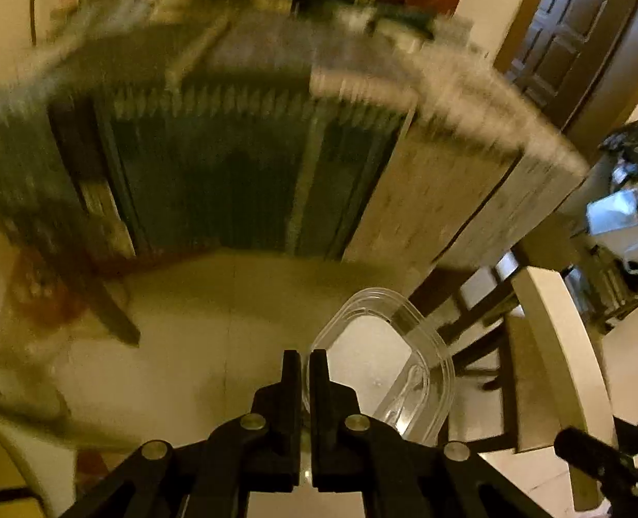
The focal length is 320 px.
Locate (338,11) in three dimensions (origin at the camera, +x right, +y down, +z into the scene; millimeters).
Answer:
(32, -365, 359)

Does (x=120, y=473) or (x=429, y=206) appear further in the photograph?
(x=429, y=206)

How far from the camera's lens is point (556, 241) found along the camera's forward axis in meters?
0.670

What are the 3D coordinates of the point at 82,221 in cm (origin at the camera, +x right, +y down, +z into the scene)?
(-27.3, -4.9, 29.3)

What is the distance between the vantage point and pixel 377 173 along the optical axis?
0.287 metres

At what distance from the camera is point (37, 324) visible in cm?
63.5

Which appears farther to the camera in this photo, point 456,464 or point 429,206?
point 429,206

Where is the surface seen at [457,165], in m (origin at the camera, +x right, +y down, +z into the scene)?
(0.135, -0.092, 0.279)

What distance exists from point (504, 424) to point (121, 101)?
664 millimetres

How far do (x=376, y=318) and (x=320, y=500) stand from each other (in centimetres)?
74.0

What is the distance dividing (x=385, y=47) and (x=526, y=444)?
0.615m

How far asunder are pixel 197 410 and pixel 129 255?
520 millimetres

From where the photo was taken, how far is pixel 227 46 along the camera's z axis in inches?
9.86

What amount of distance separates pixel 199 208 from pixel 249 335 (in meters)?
0.602

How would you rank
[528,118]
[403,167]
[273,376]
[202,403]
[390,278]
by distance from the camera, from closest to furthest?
[403,167], [528,118], [202,403], [273,376], [390,278]

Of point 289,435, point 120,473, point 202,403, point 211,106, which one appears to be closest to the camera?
point 120,473

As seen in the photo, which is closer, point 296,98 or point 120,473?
point 120,473

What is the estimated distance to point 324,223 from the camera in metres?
0.345

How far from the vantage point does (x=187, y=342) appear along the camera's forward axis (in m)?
0.789

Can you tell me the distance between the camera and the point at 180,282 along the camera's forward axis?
2.902ft

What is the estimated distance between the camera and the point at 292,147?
0.259 meters

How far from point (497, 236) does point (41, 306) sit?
1.031 metres

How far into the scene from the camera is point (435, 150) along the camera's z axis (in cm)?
26.4
